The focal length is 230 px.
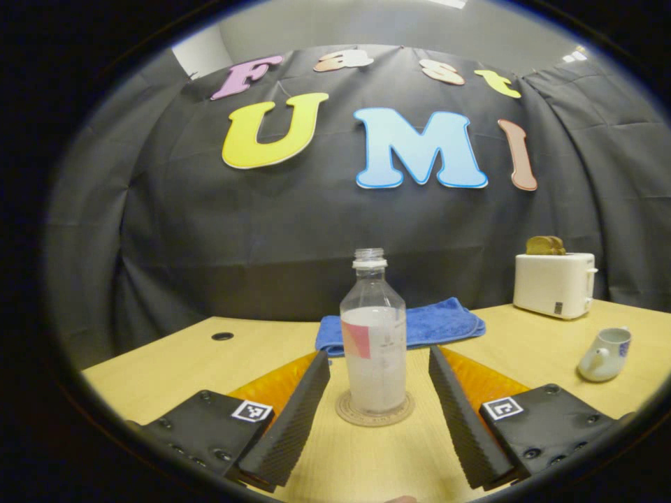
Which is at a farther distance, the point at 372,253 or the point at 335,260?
the point at 335,260

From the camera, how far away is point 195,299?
2.006 ft

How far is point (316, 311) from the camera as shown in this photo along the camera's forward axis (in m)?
0.570

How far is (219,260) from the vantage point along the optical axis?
58.1cm

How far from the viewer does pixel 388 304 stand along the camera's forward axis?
7.80 inches

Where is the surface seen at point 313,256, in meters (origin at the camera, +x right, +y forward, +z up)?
(-0.055, 0.552, -0.015)

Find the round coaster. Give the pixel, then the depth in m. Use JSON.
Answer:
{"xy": [374, 413], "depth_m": 0.192}

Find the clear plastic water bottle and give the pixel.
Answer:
(374, 335)

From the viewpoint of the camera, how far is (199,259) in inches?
23.12

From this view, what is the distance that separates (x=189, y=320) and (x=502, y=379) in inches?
32.82

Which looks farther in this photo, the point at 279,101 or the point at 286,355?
the point at 279,101

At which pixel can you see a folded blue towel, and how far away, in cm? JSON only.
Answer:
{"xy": [436, 323], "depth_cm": 41.7}

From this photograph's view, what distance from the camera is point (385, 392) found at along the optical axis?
188mm

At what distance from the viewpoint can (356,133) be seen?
54.0 centimetres

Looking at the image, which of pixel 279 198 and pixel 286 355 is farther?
pixel 279 198

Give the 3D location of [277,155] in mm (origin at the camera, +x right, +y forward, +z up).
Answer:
(-173, 560, 302)

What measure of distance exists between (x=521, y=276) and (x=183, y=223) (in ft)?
3.328

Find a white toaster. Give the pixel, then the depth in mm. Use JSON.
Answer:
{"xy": [553, 285], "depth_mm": 323}

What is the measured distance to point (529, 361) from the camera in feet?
0.684

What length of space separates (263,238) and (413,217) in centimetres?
38.9

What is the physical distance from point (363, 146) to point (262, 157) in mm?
285
